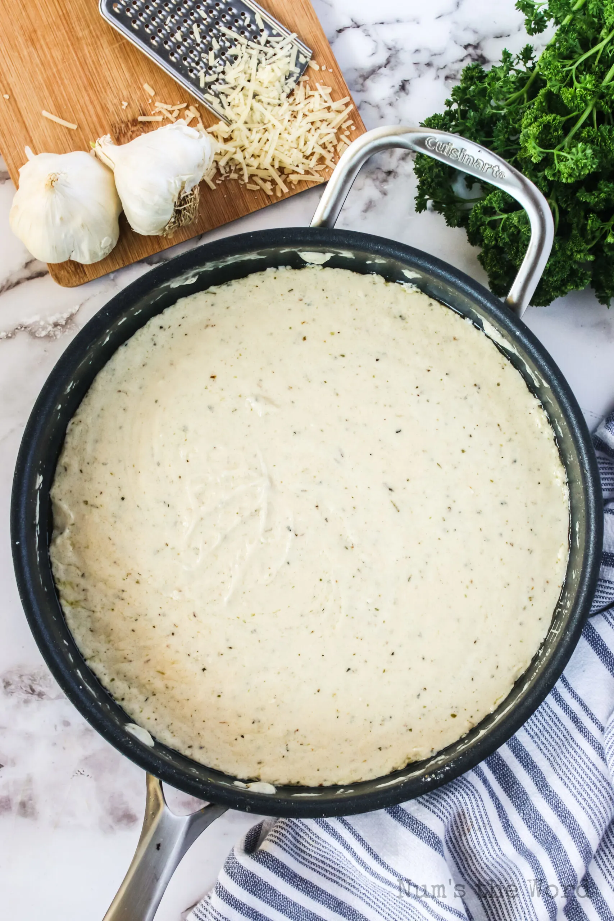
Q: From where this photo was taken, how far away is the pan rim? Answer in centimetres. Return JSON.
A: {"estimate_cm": 58.0}
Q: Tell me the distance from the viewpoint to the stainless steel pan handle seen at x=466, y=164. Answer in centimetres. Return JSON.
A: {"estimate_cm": 56.4}
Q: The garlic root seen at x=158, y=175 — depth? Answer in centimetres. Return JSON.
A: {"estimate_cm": 58.6}
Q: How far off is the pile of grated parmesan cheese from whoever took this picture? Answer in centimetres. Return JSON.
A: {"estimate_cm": 62.0}
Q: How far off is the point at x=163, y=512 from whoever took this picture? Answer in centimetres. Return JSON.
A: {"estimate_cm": 61.3}
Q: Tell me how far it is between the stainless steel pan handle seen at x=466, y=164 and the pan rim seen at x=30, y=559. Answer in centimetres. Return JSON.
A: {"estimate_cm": 30.8}
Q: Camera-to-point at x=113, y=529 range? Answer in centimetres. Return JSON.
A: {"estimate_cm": 61.3}
